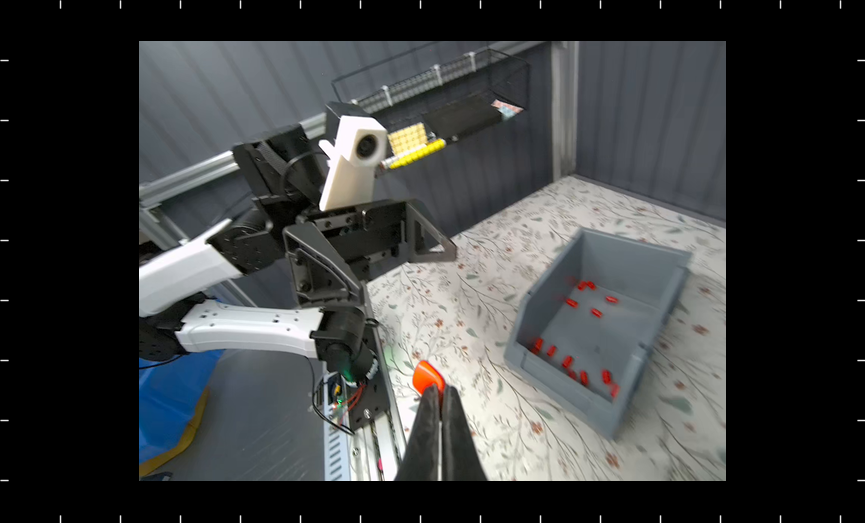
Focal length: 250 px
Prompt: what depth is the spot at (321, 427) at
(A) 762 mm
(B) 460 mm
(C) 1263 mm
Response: (B)

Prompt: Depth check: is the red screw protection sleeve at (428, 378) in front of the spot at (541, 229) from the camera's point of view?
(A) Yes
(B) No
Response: (A)

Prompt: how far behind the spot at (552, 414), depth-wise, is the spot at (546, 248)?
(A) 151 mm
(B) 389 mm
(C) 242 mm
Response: (C)

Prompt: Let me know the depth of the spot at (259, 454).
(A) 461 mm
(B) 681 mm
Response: (A)

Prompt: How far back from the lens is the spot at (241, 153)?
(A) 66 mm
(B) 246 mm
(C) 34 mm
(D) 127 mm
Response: (B)

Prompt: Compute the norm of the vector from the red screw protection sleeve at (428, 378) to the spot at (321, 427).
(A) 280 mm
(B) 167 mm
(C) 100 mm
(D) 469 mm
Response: (D)

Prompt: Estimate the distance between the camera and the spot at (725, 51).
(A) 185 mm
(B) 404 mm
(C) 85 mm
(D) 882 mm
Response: (B)

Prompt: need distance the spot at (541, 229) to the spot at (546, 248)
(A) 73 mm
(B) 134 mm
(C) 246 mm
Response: (A)

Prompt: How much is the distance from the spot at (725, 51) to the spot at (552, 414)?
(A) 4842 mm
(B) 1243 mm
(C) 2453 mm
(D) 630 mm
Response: (D)

